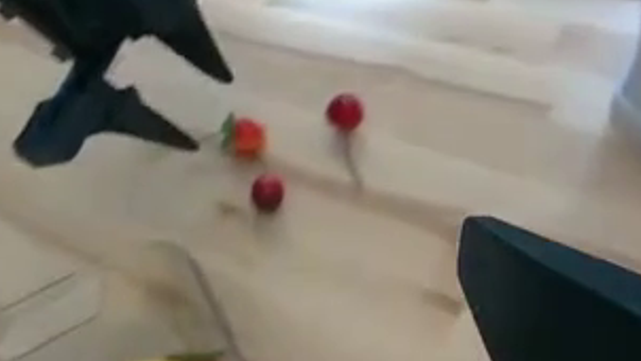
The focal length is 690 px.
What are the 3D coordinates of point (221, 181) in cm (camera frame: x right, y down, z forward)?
(-6.8, 0.1, 47.1)

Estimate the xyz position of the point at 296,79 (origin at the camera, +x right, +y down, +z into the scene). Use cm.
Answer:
(-1.9, -7.5, 51.3)

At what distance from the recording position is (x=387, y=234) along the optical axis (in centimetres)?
43.1

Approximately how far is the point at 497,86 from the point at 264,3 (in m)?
0.200

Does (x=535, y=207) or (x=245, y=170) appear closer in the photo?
(x=535, y=207)

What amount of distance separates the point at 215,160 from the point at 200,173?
1.4cm

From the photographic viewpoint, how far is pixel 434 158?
17.98 inches

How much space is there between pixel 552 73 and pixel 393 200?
138mm

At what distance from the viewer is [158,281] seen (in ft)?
1.423

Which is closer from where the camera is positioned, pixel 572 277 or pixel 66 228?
pixel 572 277

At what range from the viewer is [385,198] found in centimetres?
44.6

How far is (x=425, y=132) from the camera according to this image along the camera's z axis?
0.468m

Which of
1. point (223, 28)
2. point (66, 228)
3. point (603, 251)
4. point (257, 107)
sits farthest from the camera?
point (223, 28)

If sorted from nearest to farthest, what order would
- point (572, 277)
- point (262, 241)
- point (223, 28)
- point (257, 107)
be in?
point (572, 277), point (262, 241), point (257, 107), point (223, 28)

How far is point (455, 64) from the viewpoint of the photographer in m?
0.497

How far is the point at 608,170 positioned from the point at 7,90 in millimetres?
455

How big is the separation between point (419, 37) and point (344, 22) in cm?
5.9

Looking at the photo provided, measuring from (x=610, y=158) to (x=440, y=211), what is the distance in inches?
3.97

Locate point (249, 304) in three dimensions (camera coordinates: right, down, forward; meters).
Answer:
(-0.043, 0.073, 0.416)

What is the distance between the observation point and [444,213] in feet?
1.421

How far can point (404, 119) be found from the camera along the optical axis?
47.6cm

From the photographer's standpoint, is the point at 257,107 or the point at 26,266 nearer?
the point at 26,266

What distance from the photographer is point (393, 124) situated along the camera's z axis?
0.477m
